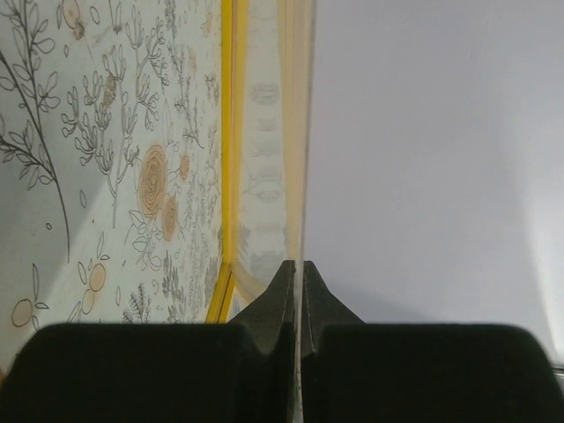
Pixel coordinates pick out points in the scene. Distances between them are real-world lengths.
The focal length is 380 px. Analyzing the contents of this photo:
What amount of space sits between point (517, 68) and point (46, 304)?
0.44 m

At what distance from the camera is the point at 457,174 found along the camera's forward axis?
499mm

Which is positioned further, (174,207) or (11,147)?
(174,207)

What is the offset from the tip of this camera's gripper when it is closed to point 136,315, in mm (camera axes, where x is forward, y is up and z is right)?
(50, -33, -82)

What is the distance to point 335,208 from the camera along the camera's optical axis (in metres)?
0.59

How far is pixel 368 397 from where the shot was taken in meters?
0.03

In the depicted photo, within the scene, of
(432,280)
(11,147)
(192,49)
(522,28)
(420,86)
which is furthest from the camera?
(432,280)

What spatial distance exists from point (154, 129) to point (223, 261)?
0.941ft

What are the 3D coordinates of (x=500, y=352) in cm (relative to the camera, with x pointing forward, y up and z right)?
(3.1, -1.2, 1.9)

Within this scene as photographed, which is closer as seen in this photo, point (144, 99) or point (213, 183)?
point (144, 99)

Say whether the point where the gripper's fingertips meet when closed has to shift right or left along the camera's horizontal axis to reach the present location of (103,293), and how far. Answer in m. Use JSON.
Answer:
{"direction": "left", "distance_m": 0.081}

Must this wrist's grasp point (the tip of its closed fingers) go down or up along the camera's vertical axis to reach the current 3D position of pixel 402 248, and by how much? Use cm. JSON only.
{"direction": "down", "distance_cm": 4.5}

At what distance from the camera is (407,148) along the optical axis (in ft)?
1.56

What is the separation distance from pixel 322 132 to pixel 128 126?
335 mm

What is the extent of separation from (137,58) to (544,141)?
1.538 feet

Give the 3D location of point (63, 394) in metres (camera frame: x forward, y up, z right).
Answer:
(0.031, -0.015, -0.017)

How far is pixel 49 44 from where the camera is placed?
110 mm

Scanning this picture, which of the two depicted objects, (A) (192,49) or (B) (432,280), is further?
(B) (432,280)

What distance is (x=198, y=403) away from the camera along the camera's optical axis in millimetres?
30

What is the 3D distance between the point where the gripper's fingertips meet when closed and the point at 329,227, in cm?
48.4

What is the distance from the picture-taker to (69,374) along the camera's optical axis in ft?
0.10

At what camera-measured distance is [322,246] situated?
67.5 cm

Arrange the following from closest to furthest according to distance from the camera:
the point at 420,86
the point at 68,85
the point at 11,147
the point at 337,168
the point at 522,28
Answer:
the point at 11,147 → the point at 68,85 → the point at 522,28 → the point at 420,86 → the point at 337,168

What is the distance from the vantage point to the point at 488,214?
0.56m

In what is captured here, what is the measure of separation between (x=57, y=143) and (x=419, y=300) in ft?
2.65

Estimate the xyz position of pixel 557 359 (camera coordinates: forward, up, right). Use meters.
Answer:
(0.998, -0.415, 0.770)
